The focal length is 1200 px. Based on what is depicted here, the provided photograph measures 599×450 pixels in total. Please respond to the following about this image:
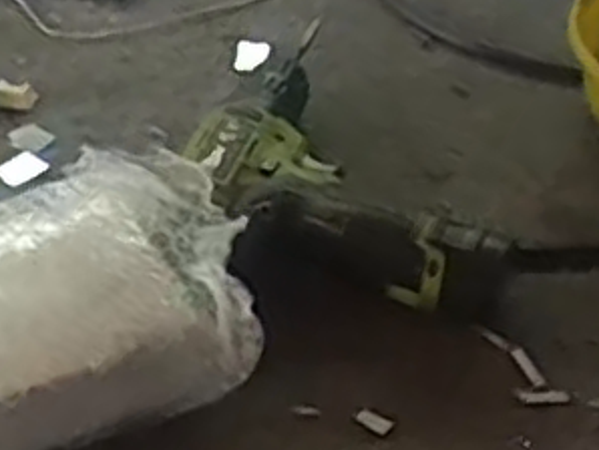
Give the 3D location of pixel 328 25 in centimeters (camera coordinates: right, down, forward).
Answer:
(2.0, -13.4, 81.4)

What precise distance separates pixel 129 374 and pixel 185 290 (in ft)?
0.150

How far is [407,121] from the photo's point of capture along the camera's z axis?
2.383ft

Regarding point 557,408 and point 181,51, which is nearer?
point 557,408

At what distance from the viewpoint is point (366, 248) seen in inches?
23.54

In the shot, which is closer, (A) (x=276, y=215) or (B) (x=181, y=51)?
(A) (x=276, y=215)

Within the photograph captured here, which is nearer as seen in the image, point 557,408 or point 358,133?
point 557,408

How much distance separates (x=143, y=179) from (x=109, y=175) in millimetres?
16

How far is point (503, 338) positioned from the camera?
597 mm

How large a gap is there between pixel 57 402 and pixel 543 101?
0.376 metres

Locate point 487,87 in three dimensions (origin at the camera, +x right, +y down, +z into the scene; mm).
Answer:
(118, -87, 754)

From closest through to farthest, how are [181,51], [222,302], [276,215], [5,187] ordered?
[222,302] < [276,215] < [5,187] < [181,51]

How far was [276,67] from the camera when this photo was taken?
0.709m

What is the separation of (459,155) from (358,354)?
17.8cm

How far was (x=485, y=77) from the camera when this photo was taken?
762 mm

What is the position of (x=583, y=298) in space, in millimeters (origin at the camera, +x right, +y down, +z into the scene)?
(150, 38, 621)

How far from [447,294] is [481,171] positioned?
13.0 centimetres

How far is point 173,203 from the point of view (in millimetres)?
578

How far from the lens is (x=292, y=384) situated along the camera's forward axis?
1.878 ft

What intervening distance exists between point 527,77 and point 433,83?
6.2 centimetres

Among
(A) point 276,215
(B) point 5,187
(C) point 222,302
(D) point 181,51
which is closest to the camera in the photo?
(C) point 222,302

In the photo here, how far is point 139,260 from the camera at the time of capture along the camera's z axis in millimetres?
553

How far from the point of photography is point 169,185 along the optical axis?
59.2 centimetres
